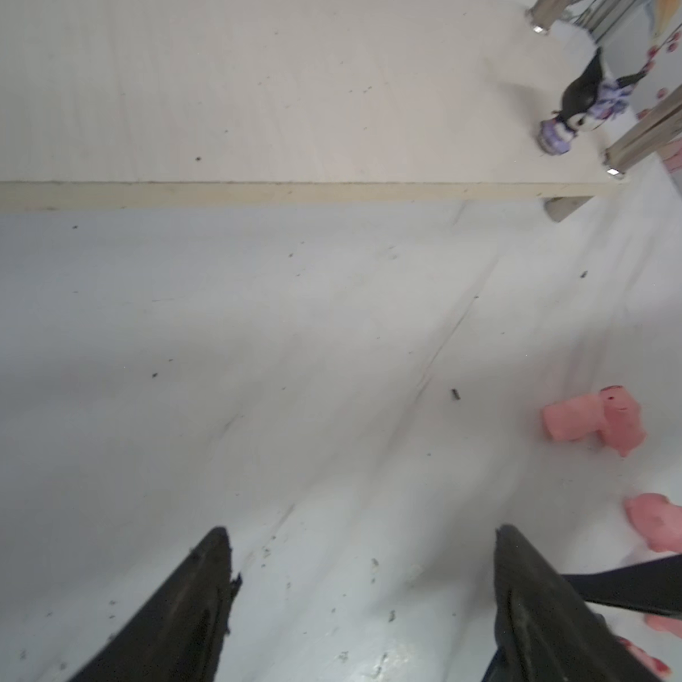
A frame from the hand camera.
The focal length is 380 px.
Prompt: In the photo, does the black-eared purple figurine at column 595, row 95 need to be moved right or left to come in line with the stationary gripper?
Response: Left

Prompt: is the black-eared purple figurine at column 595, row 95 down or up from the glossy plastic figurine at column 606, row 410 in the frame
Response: Up

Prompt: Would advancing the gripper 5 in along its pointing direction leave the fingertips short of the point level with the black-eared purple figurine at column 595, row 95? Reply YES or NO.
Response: YES

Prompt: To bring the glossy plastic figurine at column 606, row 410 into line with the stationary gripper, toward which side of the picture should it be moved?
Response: Left

